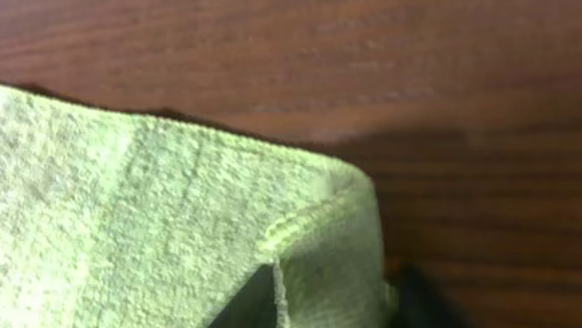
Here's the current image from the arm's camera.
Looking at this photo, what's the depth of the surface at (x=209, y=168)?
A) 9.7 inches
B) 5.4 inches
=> B)
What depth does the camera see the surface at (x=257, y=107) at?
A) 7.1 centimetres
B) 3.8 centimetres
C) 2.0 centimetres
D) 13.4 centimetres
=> D)
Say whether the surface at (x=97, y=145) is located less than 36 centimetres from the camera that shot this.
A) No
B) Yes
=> B)
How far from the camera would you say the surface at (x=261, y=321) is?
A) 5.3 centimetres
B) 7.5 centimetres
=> B)
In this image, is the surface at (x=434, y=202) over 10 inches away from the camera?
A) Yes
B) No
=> B)
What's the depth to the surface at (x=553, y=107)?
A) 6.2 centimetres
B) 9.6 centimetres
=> B)
